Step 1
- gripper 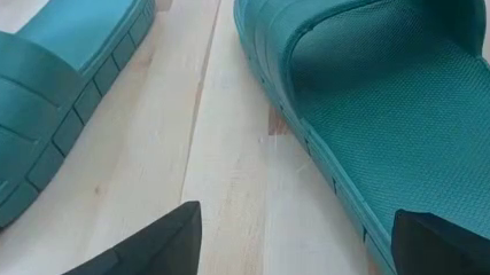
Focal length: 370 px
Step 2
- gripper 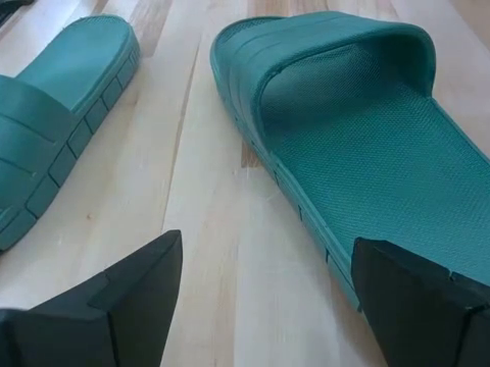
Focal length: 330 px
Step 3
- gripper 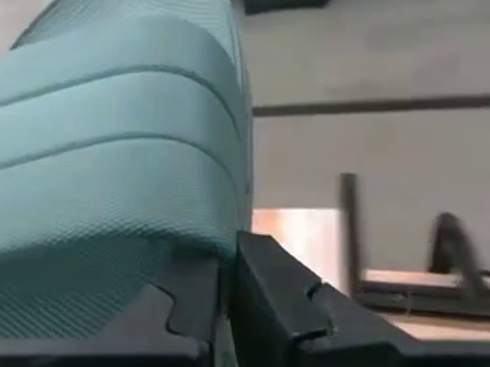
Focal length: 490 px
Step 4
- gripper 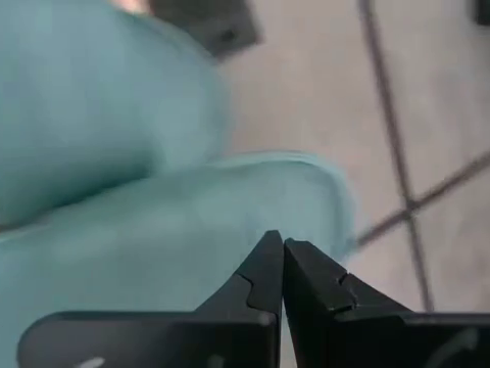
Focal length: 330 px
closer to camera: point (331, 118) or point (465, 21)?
Point (331, 118)
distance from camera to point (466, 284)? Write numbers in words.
Two hundred twenty-four centimetres
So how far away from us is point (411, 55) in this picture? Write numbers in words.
One hundred seventy-seven centimetres
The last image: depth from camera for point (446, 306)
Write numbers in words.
Two hundred fifteen centimetres
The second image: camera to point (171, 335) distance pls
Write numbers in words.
Fifteen centimetres
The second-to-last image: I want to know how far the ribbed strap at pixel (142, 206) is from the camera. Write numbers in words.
Ten centimetres
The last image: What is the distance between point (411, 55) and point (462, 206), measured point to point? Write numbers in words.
One hundred six centimetres
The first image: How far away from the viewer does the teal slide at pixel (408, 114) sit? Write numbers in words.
Seventeen centimetres
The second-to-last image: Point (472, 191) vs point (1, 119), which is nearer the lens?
Point (1, 119)
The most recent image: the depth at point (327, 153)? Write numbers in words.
One hundred fifty-five centimetres
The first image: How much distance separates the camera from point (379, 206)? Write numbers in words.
Fourteen centimetres
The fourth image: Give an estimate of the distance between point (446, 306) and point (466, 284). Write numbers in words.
Twenty-five centimetres
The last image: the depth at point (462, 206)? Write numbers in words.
Two hundred thirteen centimetres
